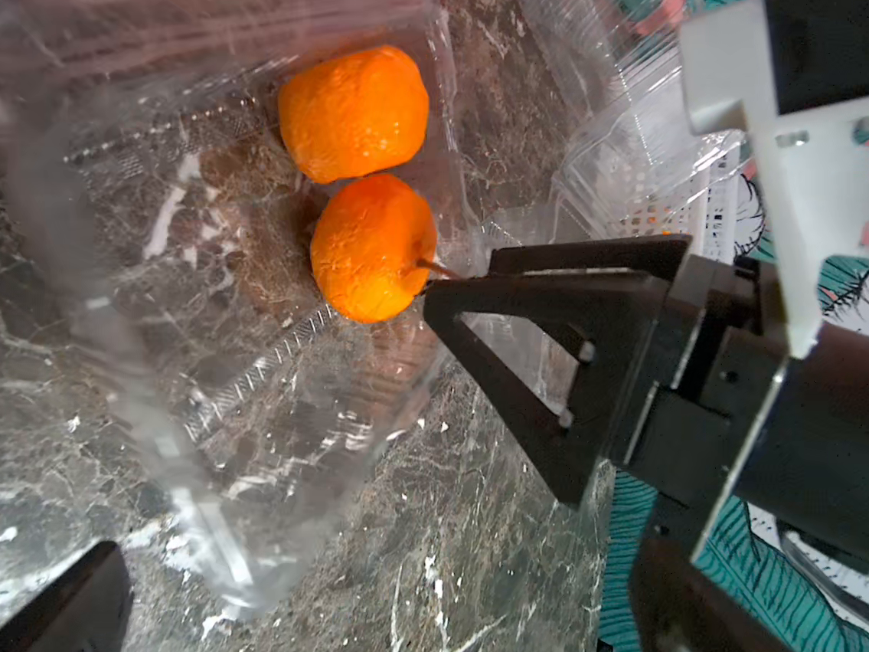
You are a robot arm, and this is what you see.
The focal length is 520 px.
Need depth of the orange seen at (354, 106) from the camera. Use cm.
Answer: 18.4 centimetres.
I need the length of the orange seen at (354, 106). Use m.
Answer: 0.058 metres.
